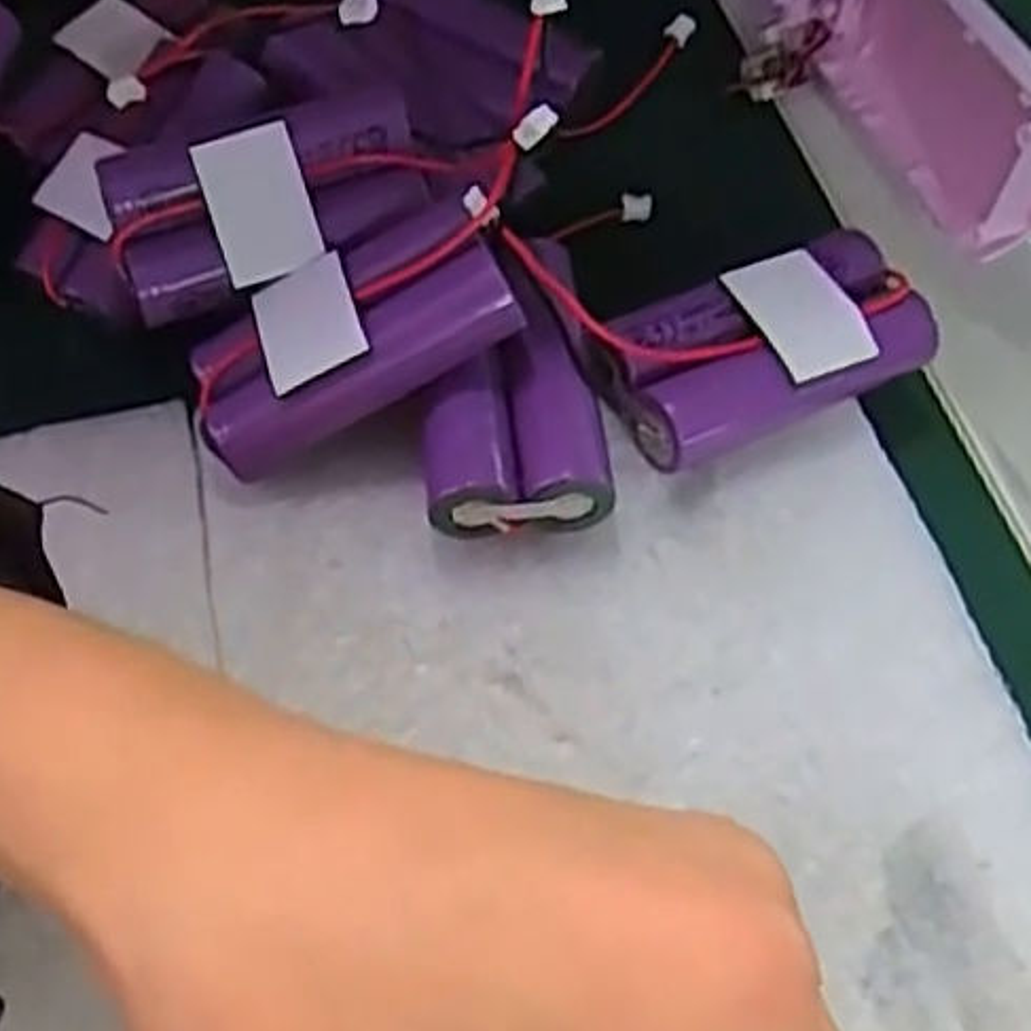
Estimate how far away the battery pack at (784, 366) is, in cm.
27.5
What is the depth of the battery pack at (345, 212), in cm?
27.2
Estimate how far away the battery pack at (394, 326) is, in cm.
26.9
